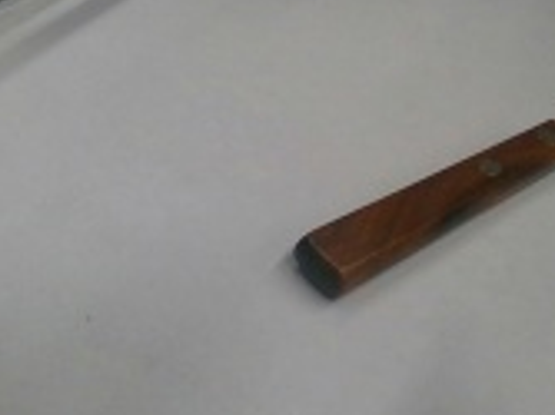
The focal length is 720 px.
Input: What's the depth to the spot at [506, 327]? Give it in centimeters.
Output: 17.1 centimeters or so.
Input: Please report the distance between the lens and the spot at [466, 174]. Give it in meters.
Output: It's 0.194 meters away.
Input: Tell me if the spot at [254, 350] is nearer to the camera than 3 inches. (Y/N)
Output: N
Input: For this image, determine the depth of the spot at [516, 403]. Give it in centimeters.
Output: Approximately 15.7 centimeters.
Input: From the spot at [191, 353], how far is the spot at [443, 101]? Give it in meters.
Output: That's roughly 0.125 meters.
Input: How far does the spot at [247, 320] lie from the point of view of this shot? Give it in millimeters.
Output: That's 161 millimeters.
